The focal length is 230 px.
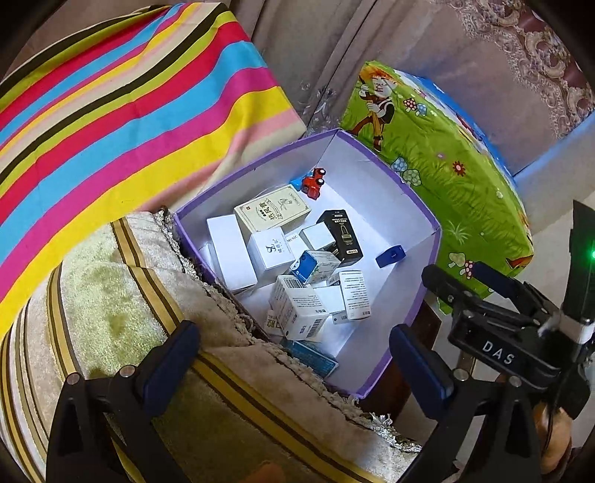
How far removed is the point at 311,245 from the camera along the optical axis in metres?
0.301

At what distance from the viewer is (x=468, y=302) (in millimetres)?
108

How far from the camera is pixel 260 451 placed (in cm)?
6.9

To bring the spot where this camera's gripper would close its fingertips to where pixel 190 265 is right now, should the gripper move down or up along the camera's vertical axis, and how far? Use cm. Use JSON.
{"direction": "up", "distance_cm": 2.9}

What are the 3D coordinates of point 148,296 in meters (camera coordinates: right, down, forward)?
(-0.076, 0.021, 0.103)

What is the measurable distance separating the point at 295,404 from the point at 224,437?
1.49 inches

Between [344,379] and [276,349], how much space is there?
148mm

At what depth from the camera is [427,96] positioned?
486mm

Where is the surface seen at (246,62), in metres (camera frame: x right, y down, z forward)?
(-0.067, -0.275, 0.232)

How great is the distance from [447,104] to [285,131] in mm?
815

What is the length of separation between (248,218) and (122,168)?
16.7 cm

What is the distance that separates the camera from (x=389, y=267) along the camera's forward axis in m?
0.394

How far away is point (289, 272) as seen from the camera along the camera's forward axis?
28.3 cm

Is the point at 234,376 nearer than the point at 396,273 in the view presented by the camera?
Yes

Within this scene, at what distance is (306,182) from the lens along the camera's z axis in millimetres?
372

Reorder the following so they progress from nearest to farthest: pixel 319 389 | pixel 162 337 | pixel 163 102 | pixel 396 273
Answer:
pixel 162 337, pixel 319 389, pixel 163 102, pixel 396 273

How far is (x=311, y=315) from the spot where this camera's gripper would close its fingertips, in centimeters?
10.8

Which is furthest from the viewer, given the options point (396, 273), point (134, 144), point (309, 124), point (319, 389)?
point (309, 124)

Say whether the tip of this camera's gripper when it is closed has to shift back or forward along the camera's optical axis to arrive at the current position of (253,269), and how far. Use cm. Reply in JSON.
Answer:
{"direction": "forward", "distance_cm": 10.7}

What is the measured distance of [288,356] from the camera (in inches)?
5.04

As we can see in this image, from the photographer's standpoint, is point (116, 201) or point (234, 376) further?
point (116, 201)

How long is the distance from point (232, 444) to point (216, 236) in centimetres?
20.4

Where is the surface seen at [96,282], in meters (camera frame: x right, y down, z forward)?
(-0.112, 0.014, 0.095)

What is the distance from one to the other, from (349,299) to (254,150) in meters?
0.224

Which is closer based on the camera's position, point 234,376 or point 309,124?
point 234,376

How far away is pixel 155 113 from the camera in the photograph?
227 mm

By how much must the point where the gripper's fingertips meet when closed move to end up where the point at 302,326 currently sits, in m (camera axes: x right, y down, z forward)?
(0.010, 0.038, 0.104)
